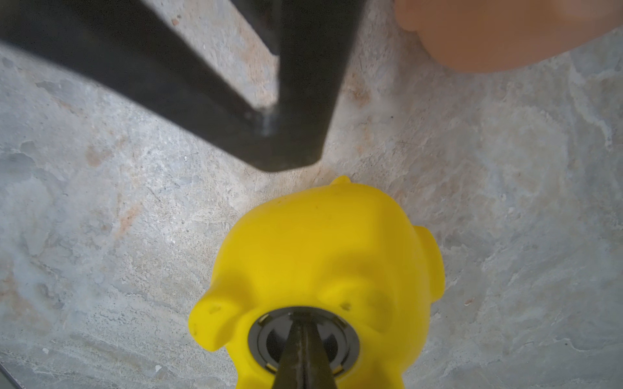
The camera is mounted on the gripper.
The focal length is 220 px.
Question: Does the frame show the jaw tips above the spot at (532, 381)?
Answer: yes

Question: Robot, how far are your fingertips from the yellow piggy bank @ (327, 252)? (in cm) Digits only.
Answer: 4.0

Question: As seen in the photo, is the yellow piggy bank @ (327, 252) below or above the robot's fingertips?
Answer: above

